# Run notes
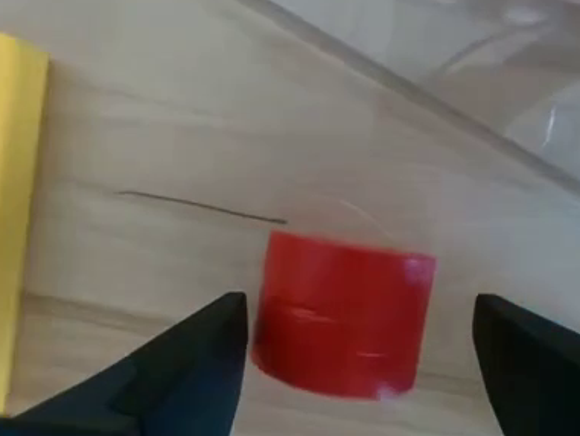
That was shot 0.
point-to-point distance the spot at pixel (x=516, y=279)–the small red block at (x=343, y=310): 4.9 cm
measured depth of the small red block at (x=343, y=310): 9.4 cm
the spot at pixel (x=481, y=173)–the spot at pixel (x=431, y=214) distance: 1.6 cm
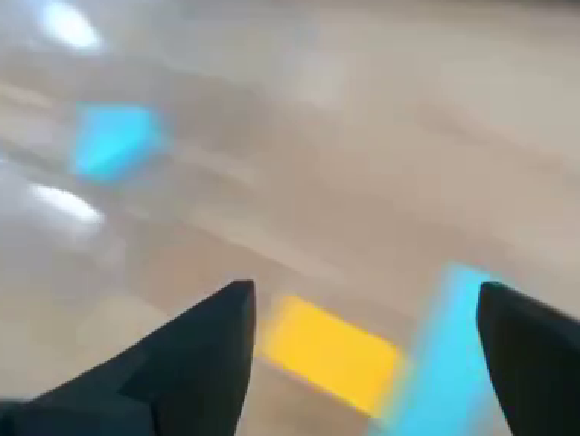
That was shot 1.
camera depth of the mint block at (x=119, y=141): 33.0 cm
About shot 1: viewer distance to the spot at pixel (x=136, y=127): 33.1 cm
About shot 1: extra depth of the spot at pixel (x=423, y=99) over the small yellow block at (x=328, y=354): 4.8 cm
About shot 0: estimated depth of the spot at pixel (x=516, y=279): 11.5 cm
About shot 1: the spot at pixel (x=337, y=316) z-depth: 23.0 cm
